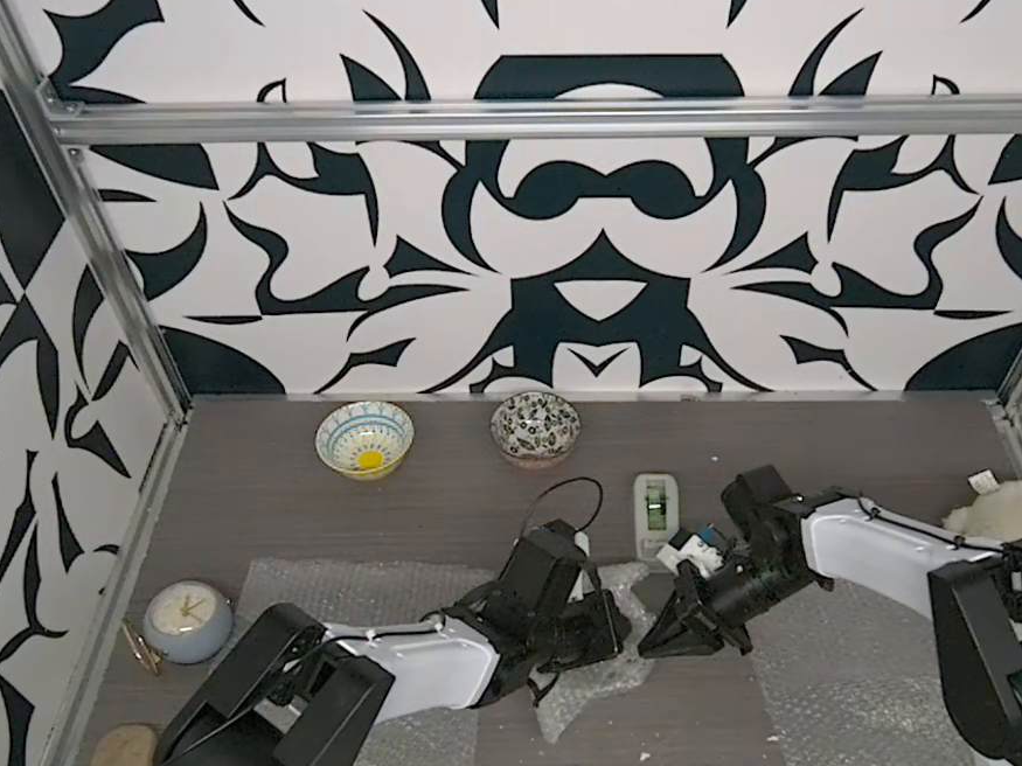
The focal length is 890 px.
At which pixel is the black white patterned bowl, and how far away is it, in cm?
(534, 430), 116.4 cm
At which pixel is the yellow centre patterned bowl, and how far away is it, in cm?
(366, 441), 116.3 cm
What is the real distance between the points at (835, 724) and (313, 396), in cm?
81.4
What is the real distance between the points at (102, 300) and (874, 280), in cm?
97.4
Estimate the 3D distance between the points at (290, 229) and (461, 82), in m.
0.28
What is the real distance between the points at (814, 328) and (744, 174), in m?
0.26
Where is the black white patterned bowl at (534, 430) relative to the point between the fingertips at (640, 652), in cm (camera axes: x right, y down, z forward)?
-11.8, -24.7, 24.2
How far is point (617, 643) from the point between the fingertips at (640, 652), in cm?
8.8
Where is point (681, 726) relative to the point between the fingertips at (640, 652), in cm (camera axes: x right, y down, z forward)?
4.4, 8.0, 0.9
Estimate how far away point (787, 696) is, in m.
0.95
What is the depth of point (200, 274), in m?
1.12
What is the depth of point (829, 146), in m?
0.99
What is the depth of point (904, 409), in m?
1.25
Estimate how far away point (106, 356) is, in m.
1.12
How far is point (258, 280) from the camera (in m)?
1.12
